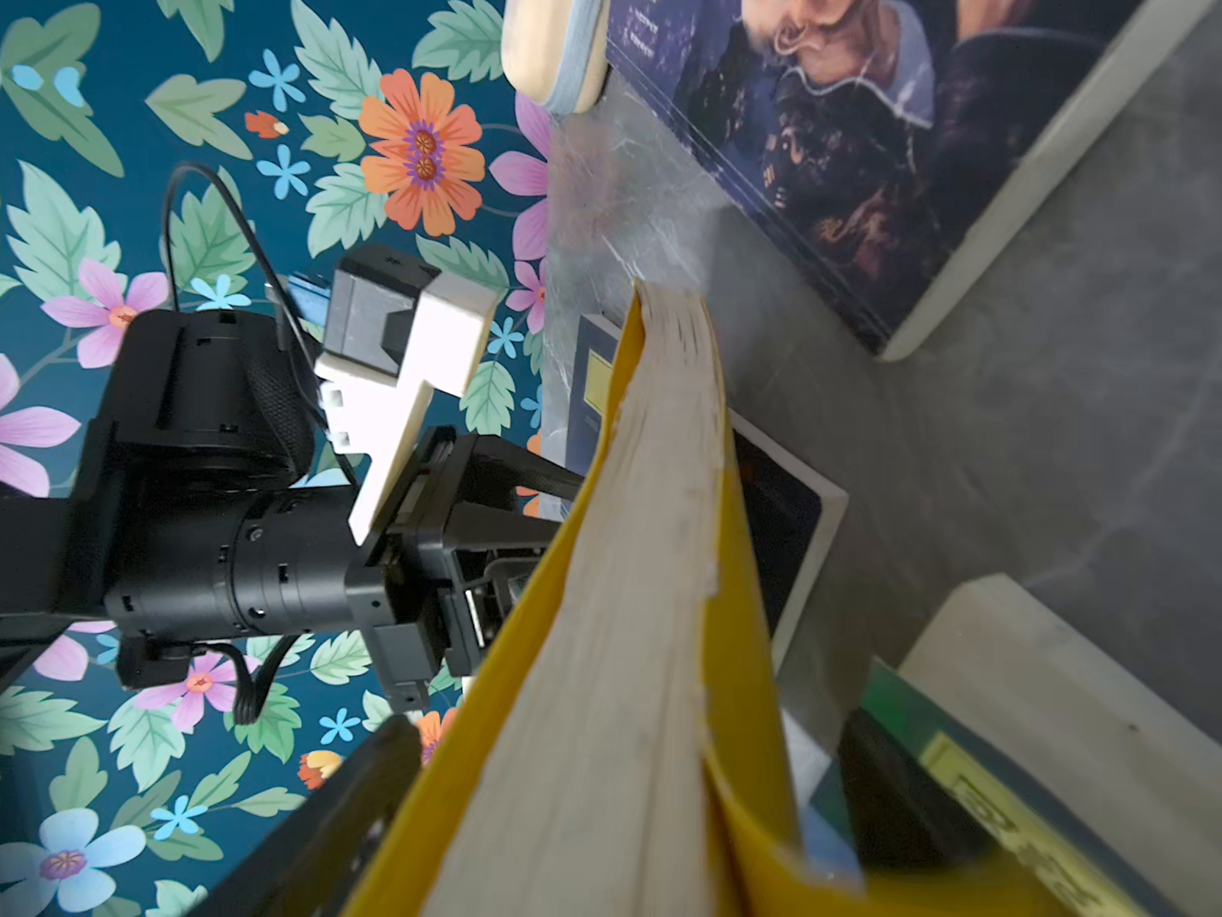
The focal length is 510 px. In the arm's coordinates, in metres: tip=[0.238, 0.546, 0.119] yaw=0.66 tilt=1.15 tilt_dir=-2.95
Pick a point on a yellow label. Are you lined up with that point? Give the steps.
Yellow label: pixel (1019, 829)
Where the gripper would land if it went straight down: (943, 635)
Gap right in the picture: about 0.032 m
Gap up in the picture: about -0.019 m
Picture right, in the arm's axes = (cos(yaw), sin(yaw)) = (cos(0.66), sin(0.66)) = (0.790, 0.613)
Picture up, in the arm's axes = (-sin(yaw), cos(yaw)) = (-0.613, 0.790)
Move = gap right * picture right + gap up * picture up = 0.032 * (0.790, 0.613) + (-0.019) * (-0.613, 0.790) = (0.037, 0.005) m
Goal = tip + move = (0.238, 0.546) + (0.037, 0.005) = (0.275, 0.551) m
Length of the move = sqrt(0.037^2 + 0.005^2) = 0.037 m
Lined up (within 0.02 m)? 0.037 >= 0.02, so no
